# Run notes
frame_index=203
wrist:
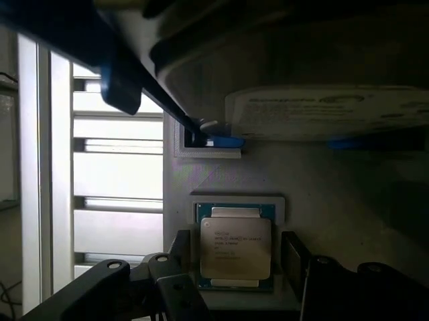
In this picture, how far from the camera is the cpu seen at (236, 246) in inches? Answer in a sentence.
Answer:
The cpu seen at (236, 246) is at a depth of 6.1 inches.
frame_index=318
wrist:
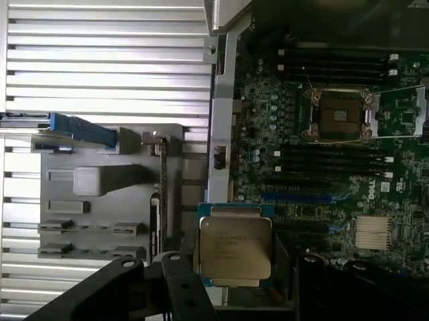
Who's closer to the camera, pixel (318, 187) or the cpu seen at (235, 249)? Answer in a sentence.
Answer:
Of pixel (318, 187) and the cpu seen at (235, 249), the camera is closer to the cpu seen at (235, 249).
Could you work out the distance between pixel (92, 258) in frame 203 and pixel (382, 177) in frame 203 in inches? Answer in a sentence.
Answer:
Pixel (92, 258) in frame 203 and pixel (382, 177) in frame 203 are 7.8 inches apart.
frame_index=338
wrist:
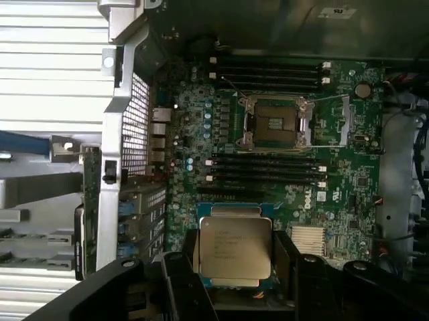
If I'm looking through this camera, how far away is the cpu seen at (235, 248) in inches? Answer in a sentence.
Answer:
The z-distance from the camera to the cpu seen at (235, 248) is 5.6 inches.
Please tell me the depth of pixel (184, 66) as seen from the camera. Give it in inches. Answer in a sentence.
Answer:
The distance between the lens and pixel (184, 66) is 14.5 inches.
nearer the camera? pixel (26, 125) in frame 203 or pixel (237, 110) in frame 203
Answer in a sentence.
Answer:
Out of pixel (26, 125) in frame 203 and pixel (237, 110) in frame 203, closest to the camera is pixel (237, 110) in frame 203.
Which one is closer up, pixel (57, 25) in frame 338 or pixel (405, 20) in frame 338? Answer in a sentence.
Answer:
The nearer to the camera, of pixel (57, 25) in frame 338 and pixel (405, 20) in frame 338, is pixel (405, 20) in frame 338.
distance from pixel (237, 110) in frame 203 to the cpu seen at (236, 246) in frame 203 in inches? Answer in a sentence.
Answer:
distance from pixel (237, 110) in frame 203 to the cpu seen at (236, 246) in frame 203 is roughly 4.3 inches
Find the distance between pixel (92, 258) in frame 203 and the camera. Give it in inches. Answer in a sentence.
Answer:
From the lens, pixel (92, 258) in frame 203 is about 7.3 inches away.
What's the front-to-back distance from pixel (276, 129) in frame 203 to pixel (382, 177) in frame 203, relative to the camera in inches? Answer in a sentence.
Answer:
The difference in camera distance, pixel (382, 177) in frame 203 minus pixel (276, 129) in frame 203, is 2.3 inches.
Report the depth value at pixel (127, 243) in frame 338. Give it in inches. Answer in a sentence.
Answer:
In camera coordinates, pixel (127, 243) in frame 338 has a depth of 10.0 inches.
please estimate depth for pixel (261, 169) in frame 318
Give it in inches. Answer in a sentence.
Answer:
The depth at pixel (261, 169) in frame 318 is 14.6 inches.
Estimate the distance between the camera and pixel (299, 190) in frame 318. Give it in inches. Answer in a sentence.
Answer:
The estimated depth of pixel (299, 190) in frame 318 from the camera is 14.5 inches.
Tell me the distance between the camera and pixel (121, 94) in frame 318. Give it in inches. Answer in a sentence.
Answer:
Measured from the camera, pixel (121, 94) in frame 318 is 15.8 inches away.
